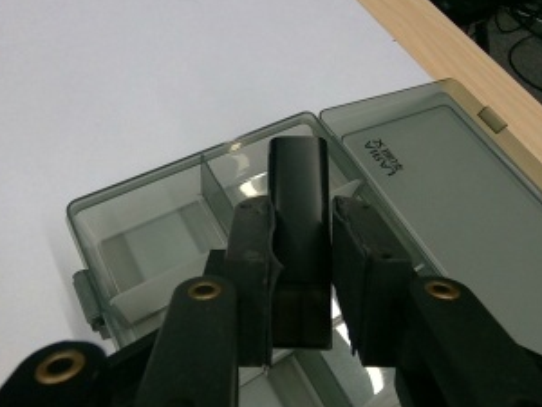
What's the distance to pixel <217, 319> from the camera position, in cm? 6.1
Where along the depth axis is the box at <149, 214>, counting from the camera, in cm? 20.7
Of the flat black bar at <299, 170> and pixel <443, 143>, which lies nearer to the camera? flat black bar at <299, 170>
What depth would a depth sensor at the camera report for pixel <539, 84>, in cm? 130.1
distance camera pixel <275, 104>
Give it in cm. 26.6
